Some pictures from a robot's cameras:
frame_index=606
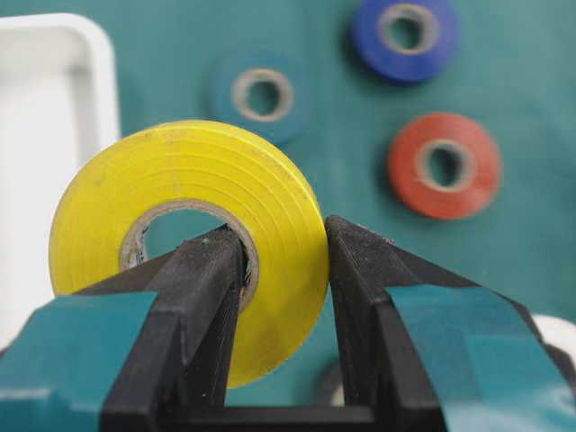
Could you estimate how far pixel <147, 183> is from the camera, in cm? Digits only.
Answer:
14.1
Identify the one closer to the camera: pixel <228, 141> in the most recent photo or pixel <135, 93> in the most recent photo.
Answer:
pixel <228, 141> in the most recent photo
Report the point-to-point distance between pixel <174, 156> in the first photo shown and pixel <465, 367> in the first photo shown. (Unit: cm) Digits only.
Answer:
8.8
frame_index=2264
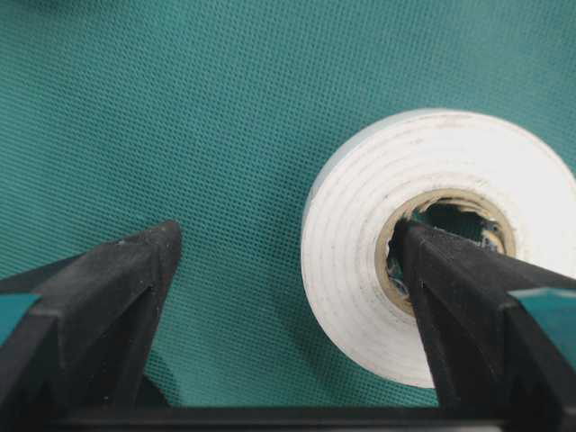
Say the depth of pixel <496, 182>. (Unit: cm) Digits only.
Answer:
14.8
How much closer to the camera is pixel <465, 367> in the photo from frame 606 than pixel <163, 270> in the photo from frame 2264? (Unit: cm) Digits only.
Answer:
7.3
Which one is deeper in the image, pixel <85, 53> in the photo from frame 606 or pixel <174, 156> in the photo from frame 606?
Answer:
pixel <85, 53> in the photo from frame 606
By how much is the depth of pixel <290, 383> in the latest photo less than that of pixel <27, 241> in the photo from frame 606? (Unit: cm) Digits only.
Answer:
23.9
